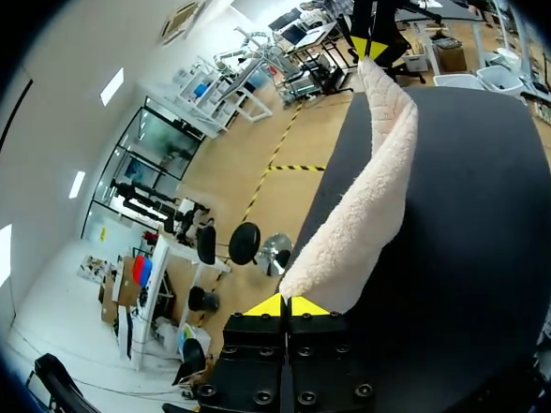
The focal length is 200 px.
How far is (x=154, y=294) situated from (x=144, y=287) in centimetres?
18.8

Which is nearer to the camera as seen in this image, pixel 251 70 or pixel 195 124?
pixel 251 70

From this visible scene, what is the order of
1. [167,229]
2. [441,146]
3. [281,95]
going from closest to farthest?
[441,146] → [167,229] → [281,95]

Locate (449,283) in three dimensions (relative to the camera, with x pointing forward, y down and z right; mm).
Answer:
(238, 136, 318)

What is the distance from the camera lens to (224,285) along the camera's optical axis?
5.800ft

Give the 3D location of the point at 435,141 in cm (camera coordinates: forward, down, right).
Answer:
(35.9, -17.1, 39.6)

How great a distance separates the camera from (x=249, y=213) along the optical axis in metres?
2.02

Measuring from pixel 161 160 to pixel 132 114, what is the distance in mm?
1386

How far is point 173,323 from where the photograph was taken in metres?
1.93

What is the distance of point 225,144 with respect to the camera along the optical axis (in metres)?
3.38

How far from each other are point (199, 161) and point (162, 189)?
1.20m

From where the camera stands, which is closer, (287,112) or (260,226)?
(260,226)

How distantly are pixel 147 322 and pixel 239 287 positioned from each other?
0.93 meters

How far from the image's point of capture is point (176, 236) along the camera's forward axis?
8.351ft

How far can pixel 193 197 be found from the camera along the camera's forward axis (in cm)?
333.3

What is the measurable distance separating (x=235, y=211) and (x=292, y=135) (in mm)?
1067

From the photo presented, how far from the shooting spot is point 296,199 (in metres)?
1.67

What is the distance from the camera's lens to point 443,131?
34.8 cm

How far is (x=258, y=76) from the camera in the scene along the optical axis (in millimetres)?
3633

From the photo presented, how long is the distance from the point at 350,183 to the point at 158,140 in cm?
477.1

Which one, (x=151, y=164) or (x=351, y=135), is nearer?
(x=351, y=135)

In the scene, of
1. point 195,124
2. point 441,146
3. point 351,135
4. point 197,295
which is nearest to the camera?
point 441,146

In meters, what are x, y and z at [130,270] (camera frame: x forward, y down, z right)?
(2.002, 0.796, -1.918)
